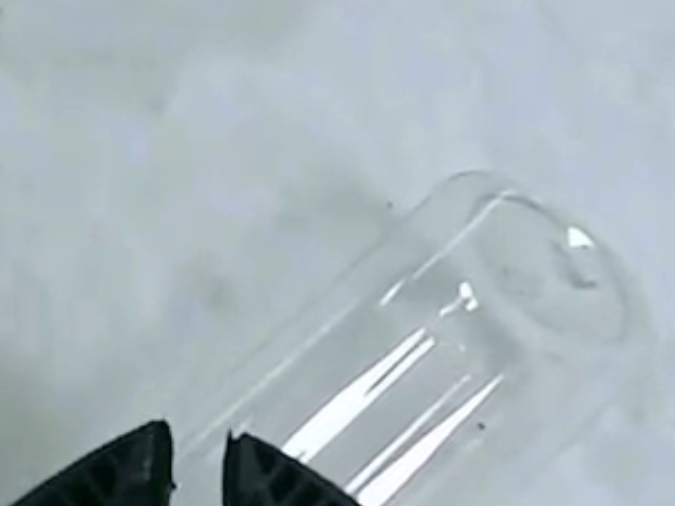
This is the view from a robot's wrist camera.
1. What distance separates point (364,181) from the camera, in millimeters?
187 millimeters.
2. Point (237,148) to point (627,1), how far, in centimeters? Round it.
8 centimeters.
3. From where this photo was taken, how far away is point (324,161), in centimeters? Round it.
19 centimeters.
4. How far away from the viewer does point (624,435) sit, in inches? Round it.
7 inches.
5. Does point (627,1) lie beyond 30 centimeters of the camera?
No.
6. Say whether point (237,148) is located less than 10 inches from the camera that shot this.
Yes.
